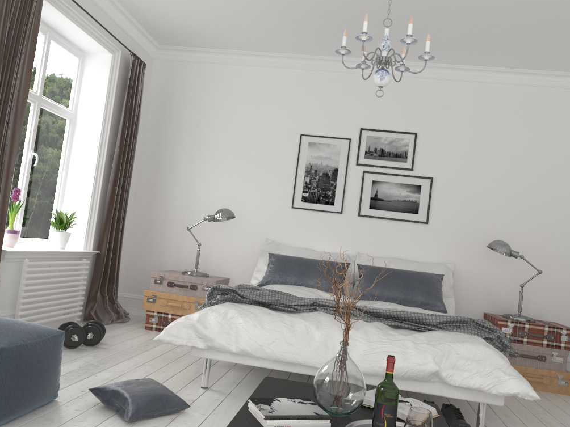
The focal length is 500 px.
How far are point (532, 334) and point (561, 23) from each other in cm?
259

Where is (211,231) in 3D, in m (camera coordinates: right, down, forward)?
(-0.80, 0.20, 5.52)

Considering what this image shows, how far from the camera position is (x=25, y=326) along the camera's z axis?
2.49 m

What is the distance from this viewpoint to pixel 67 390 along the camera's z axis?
2819 mm

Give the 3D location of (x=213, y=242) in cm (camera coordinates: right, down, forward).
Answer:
(-78, 32, 550)

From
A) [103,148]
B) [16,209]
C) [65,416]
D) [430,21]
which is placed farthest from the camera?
[103,148]

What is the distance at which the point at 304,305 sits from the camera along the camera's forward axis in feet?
11.4

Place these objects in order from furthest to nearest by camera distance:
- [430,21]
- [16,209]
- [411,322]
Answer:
[430,21] → [16,209] → [411,322]

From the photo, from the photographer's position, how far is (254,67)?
560 centimetres

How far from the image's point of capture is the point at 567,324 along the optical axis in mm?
4918

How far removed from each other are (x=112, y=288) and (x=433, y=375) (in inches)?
135

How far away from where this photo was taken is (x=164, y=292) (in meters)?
4.80

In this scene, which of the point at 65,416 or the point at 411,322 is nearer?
the point at 65,416

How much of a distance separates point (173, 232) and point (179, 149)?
36.6 inches

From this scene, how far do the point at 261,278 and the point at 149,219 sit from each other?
1.59 metres

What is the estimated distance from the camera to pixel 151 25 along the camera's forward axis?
17.0 feet

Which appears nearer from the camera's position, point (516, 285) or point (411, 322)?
point (411, 322)

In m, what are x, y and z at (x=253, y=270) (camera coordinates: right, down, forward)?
(-0.34, 0.61, 5.42)

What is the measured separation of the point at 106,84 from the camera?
4.94 meters

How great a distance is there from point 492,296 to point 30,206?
447 cm

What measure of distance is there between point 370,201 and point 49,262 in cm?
309

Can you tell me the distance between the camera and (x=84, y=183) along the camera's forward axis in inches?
192

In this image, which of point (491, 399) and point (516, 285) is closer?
point (491, 399)
